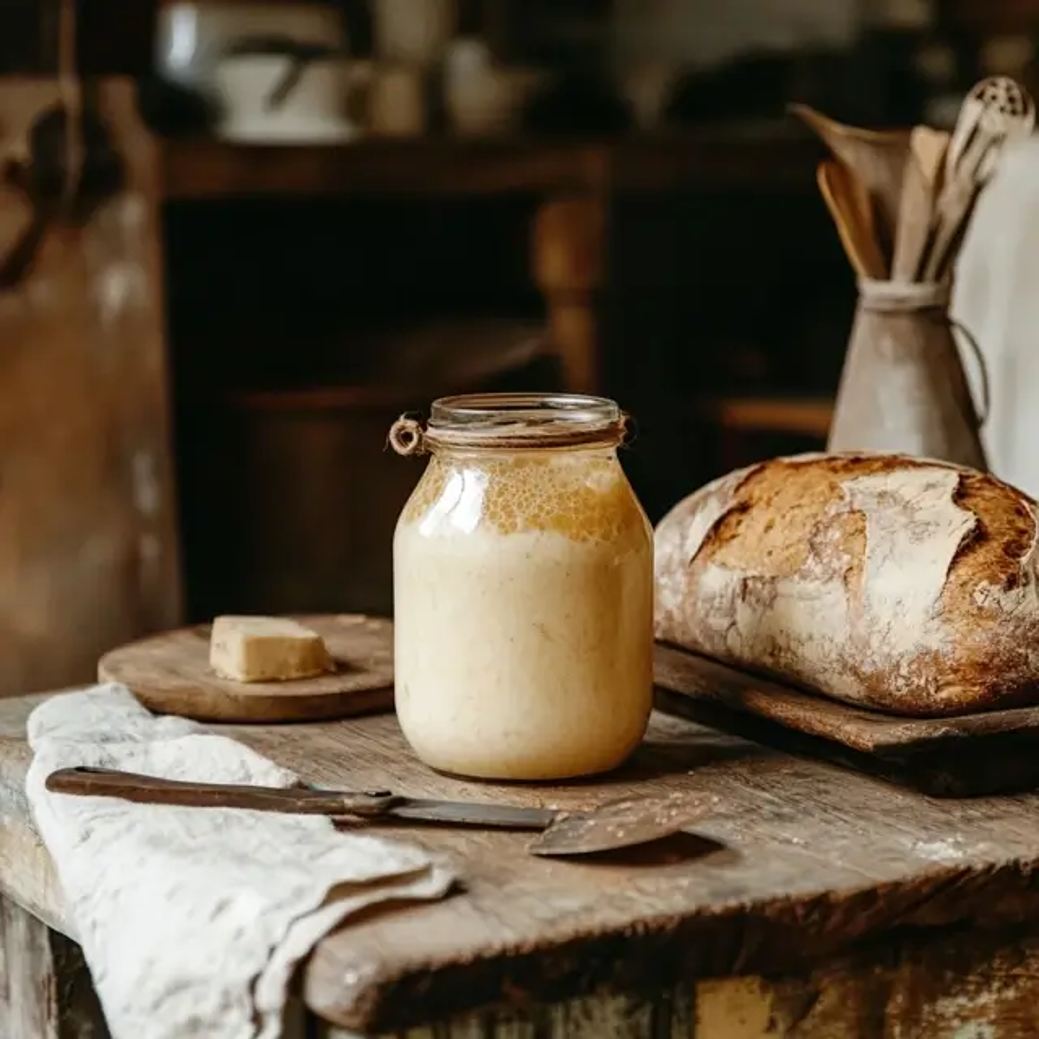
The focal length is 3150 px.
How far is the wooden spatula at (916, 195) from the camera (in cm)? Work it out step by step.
Opposite edges: (931, 128), (899, 282)
Physical span ~ 7.8 cm
Apparent span = sqrt((931 - 899)**2 + (282 - 128)**2) = 157 px
Distance from the camera = focal length * physical span / apparent span = 3150 * 7.8 / 157 = 156.5 cm
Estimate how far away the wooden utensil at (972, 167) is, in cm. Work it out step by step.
Opposite edges: (1026, 91), (920, 274)
Physical span ~ 10.4 cm
Apparent span = sqrt((1026 - 920)**2 + (274 - 91)**2) = 211 px
Distance from the camera = focal length * physical span / apparent span = 3150 * 10.4 / 211 = 155.3 cm
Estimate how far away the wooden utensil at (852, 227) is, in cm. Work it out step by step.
Opposite edges: (830, 159), (879, 280)
Physical span ~ 6.5 cm
Apparent span = sqrt((879 - 830)**2 + (280 - 159)**2) = 131 px
Distance from the camera = focal length * physical span / apparent span = 3150 * 6.5 / 131 = 156.3 cm
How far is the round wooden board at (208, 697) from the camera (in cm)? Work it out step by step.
Opposite edges: (98, 680), (394, 663)
Physical span ~ 13.5 cm
Apparent span = sqrt((394 - 98)**2 + (680 - 663)**2) = 296 px
Distance from the camera = focal length * physical span / apparent span = 3150 * 13.5 / 296 = 143.7 cm
